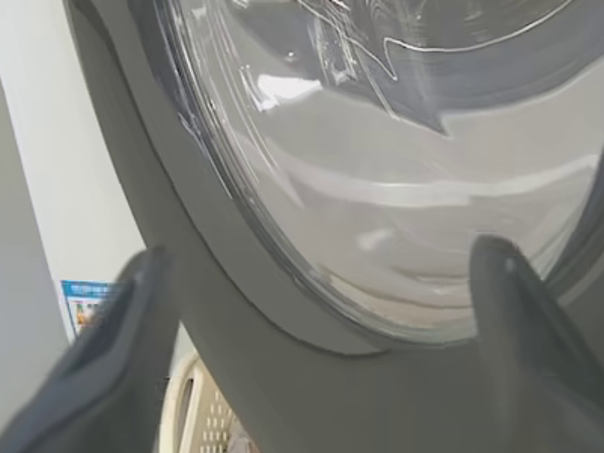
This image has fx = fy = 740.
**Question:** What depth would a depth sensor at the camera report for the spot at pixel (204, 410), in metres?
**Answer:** 0.56

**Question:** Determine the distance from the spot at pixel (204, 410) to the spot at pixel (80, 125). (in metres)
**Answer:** 0.22

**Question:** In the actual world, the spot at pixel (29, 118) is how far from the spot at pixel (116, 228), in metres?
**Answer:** 0.11

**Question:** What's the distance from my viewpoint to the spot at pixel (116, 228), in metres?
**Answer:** 0.58

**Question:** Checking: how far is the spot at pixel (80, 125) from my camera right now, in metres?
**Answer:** 0.53

